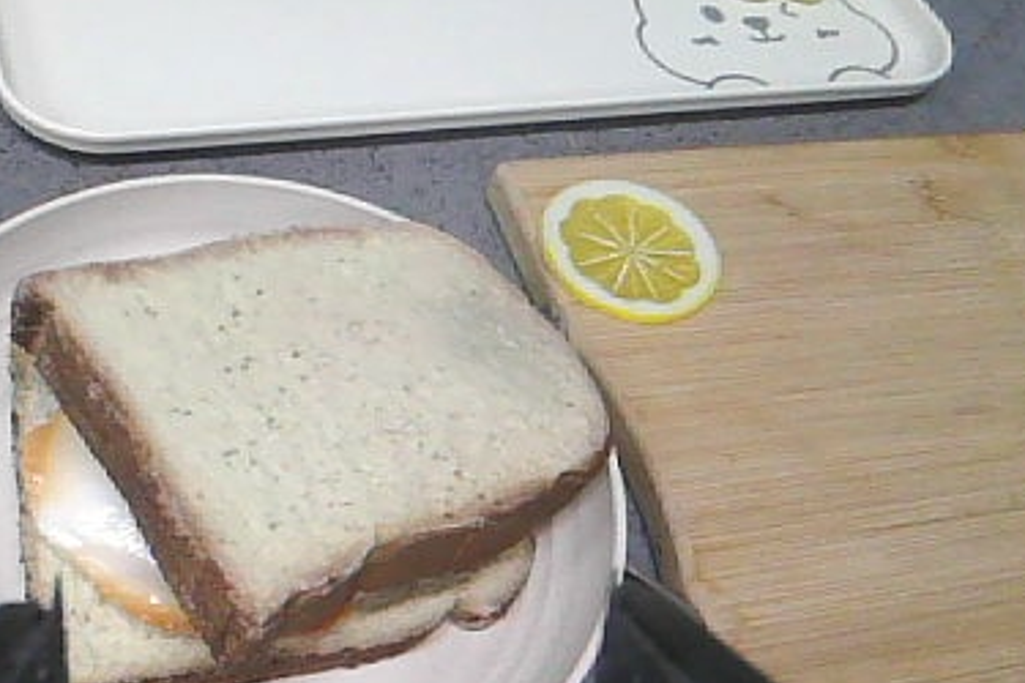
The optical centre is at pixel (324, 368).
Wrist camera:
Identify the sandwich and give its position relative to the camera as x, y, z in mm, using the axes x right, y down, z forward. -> (-5, 18, 311)
